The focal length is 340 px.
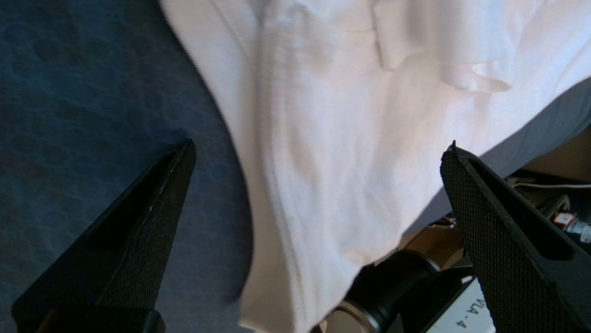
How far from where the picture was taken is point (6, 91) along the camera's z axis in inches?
3.83

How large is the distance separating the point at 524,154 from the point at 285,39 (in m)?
0.402

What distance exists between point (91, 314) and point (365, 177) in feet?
0.440

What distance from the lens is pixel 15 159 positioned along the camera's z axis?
4.07 inches

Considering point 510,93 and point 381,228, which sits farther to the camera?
point 510,93

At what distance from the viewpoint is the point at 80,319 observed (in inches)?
2.40

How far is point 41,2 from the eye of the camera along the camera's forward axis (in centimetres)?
9.4

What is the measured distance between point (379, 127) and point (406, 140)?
0.021 m

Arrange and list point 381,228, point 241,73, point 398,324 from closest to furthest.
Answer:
1. point 241,73
2. point 381,228
3. point 398,324

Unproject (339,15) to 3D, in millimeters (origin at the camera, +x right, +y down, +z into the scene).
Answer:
(19, -63, 140)

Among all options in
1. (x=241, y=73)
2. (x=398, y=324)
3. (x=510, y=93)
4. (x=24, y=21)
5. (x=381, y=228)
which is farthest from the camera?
(x=398, y=324)

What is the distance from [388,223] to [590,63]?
34.9cm

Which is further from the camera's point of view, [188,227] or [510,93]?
[510,93]

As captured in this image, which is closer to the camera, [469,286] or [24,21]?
[24,21]

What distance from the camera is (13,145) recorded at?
0.102 metres

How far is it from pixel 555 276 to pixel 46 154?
142mm

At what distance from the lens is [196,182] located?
0.436ft

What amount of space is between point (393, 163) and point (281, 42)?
0.304ft

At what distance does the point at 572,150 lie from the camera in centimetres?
120.3

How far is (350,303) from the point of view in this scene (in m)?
0.492

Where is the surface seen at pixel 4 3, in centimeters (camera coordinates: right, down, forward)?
(-8.1, -4.6, 9.2)

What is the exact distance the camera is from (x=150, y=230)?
8.7 cm

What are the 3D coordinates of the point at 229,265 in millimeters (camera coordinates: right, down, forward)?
(-32, 48, 162)
